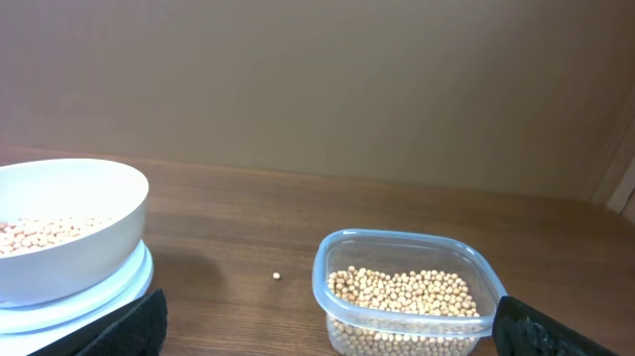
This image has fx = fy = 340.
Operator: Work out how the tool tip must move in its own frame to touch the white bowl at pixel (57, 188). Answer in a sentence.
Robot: Measured from the fingertips in gripper coordinates, the white bowl at pixel (57, 188) lies 0.285 metres to the left, 0.074 metres down and 0.241 metres forward.
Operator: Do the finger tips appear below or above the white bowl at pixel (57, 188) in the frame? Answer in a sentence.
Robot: The finger tips appear below the white bowl at pixel (57, 188) in the frame.
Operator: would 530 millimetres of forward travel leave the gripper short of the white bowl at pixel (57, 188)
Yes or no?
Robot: no
